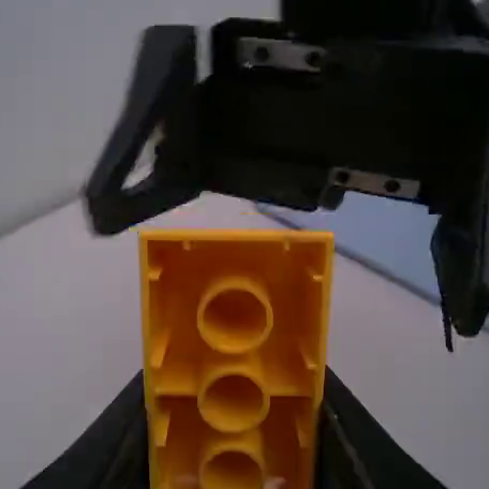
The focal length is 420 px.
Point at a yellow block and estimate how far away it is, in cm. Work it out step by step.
Pixel: (236, 300)
Edges: (144, 359), (324, 359)
Apparent span = 324 - 144 = 180 px
Real span ≈ 3.0 cm
Depth = focal length · real span / apparent span = 420 · 3.0 / 180 = 7.0 cm
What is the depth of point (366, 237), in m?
0.581
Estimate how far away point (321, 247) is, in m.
0.070
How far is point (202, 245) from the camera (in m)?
0.071
